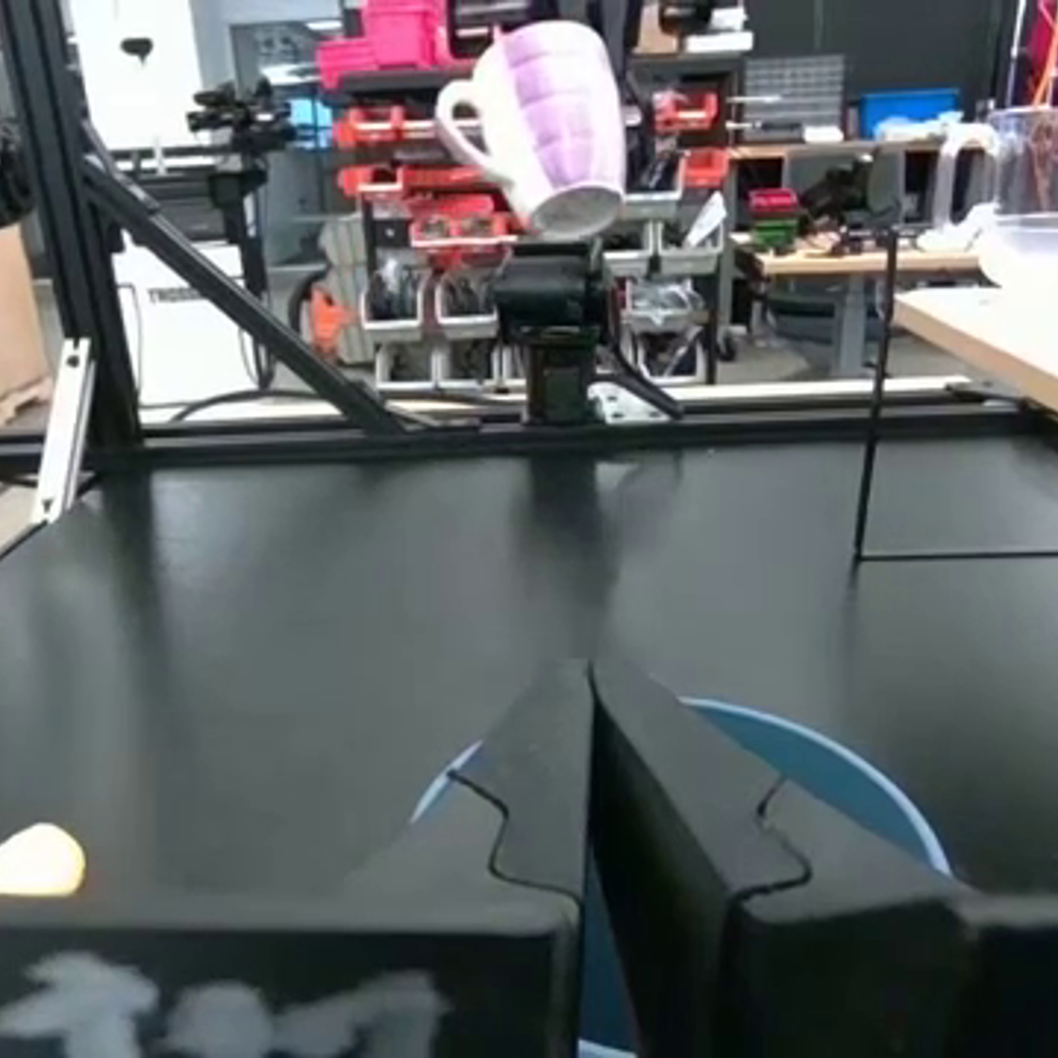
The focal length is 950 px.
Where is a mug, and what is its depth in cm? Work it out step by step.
Position in the image: (539, 98)
Edges: (485, 54), (622, 192)
Size in the image = √((622 - 485)² + (192 - 54)²) = 194 px
Real size ≈ 12.2 cm
Distance from the camera = focal length · real size / size in the image = 950 · 12.2 / 194 = 59.7 cm
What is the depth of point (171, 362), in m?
3.18
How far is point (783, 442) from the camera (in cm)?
74.7
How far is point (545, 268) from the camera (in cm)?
70.5
